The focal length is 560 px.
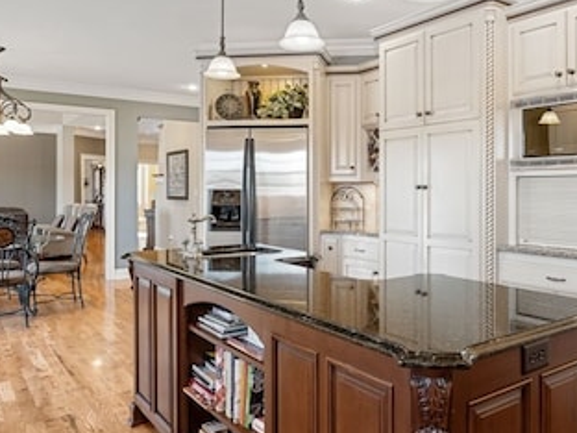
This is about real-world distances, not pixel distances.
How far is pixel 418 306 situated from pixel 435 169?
2.19 metres

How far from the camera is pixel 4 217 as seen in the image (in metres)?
5.59

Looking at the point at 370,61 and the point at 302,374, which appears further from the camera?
the point at 370,61

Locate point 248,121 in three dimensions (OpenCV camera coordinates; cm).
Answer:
(-34, -87, 515)

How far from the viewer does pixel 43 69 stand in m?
6.91

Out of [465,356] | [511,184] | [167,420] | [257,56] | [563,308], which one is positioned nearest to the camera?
[465,356]

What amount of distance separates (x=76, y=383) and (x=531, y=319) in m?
3.29

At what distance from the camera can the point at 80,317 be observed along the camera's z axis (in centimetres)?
590

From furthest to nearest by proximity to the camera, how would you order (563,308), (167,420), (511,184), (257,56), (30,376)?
(257,56), (30,376), (511,184), (167,420), (563,308)

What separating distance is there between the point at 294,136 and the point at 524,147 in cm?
216

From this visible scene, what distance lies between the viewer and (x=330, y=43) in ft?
16.7

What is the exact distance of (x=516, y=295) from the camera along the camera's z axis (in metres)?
1.73

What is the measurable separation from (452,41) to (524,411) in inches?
106

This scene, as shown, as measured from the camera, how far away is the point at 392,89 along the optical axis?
13.0ft

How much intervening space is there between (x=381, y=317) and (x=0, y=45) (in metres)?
5.58

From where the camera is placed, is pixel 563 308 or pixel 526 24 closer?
pixel 563 308

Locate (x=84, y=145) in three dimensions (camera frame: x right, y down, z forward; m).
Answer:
(-4.50, -1.63, 13.25)

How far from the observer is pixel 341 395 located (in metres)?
1.51

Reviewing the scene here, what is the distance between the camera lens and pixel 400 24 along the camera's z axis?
3.82 m

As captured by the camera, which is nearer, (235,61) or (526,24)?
(526,24)

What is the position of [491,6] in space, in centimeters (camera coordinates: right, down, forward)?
(125, -130, 328)

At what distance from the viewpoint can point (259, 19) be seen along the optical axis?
183 inches

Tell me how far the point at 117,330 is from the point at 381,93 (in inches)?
125
